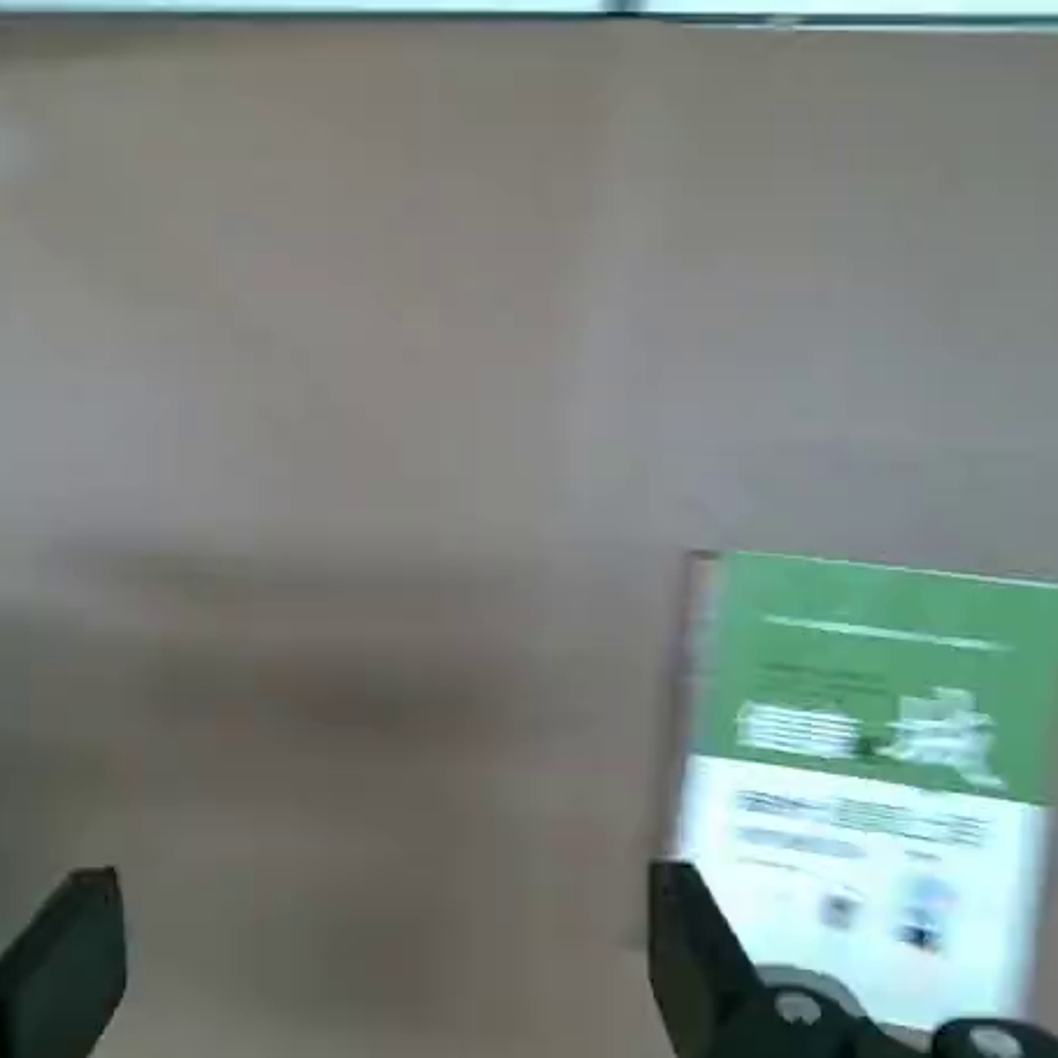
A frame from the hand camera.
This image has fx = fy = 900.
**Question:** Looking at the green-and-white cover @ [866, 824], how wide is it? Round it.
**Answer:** 18 centimeters.

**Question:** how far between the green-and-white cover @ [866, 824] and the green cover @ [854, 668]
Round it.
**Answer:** 8 centimeters.

